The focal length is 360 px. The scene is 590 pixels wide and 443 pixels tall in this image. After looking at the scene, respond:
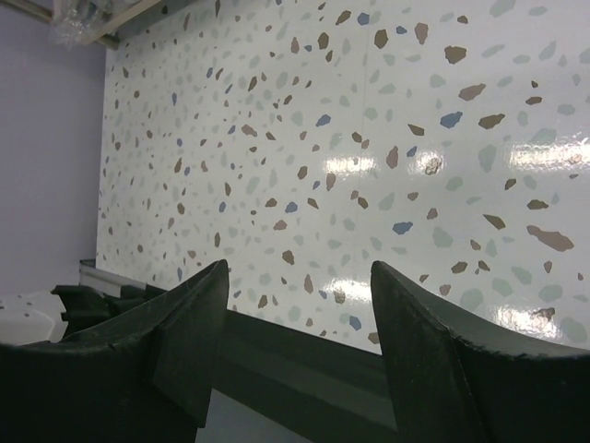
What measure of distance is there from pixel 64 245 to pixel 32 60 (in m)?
0.351

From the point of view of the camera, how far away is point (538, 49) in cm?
27.2

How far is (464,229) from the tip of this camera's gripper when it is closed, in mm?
207

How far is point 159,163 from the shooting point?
0.591 meters

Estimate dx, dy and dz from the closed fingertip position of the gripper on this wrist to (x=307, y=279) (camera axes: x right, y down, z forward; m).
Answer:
(0.007, 0.040, 0.253)

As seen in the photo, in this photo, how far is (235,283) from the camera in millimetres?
474

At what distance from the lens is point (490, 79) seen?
0.292 m

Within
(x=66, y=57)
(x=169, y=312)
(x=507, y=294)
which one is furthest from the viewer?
(x=66, y=57)

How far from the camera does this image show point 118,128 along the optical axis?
2.231 ft

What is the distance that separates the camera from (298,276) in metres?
0.410

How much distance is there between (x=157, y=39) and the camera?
60.3 cm

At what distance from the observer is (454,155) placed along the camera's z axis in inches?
12.14

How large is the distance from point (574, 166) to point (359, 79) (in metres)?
0.205

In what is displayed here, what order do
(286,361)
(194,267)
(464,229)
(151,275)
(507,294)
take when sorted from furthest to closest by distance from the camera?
(151,275) → (194,267) → (286,361) → (464,229) → (507,294)

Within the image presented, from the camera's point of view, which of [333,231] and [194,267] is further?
[194,267]

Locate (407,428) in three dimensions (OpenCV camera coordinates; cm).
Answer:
(2.9, 5.7, 10.1)

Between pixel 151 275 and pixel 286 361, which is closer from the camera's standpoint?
pixel 286 361

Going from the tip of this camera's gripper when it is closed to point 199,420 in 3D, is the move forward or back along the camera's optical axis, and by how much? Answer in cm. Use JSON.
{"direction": "back", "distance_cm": 4.1}

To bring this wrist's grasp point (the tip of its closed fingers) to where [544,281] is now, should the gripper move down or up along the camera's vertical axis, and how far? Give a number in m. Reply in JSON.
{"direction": "down", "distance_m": 0.022}

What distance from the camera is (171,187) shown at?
0.568 metres

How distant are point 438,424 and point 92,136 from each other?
33.45 inches

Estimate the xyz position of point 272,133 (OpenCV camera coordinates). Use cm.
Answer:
(-3.6, -11.3, 43.8)

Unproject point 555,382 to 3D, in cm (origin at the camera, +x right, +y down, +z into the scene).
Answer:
(3.3, 2.0, 4.6)

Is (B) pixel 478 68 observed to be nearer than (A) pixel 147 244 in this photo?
Yes

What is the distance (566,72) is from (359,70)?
0.177 meters

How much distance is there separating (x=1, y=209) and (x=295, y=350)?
1.987 ft

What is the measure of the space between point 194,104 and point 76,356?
540mm
